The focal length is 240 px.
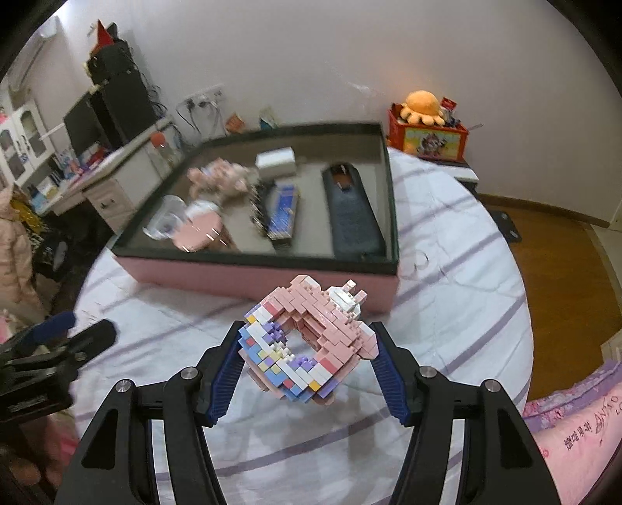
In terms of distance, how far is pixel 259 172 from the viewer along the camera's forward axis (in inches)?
11.63

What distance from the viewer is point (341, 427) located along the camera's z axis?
12.6cm

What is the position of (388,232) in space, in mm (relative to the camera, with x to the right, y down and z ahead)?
(63, -26, 179)

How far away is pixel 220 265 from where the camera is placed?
0.540ft

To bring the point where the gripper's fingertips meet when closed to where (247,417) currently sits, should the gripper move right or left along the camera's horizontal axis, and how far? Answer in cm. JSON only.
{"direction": "left", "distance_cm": 4.2}

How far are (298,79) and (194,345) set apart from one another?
112.3 cm

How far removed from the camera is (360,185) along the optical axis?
0.807ft

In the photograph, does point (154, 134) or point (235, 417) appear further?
point (154, 134)

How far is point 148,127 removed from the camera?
876 mm

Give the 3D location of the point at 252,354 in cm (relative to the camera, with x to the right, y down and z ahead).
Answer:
(-2.2, 3.6, 9.2)

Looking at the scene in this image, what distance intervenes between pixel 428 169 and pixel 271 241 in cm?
23.0

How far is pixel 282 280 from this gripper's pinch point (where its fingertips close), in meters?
0.046

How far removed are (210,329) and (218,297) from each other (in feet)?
0.103

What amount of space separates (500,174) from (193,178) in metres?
1.564

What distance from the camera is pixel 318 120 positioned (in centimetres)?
100.0

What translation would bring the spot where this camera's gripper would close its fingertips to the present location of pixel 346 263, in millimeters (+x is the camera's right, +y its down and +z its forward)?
(22, -38, 10)

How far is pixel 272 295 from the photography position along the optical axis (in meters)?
0.107

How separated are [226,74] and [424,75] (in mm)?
915

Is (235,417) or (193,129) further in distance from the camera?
(193,129)

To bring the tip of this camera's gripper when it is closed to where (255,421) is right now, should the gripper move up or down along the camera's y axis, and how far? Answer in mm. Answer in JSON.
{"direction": "down", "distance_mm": 69}

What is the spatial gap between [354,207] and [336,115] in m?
0.995

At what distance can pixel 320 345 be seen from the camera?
0.096 meters

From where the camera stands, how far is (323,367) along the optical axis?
8.9cm

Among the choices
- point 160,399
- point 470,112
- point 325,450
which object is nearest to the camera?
point 160,399

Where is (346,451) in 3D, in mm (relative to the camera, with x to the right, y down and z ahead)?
(25, 115, 115)

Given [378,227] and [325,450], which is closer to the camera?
[325,450]

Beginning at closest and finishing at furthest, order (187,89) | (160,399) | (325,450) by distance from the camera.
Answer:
(160,399)
(325,450)
(187,89)
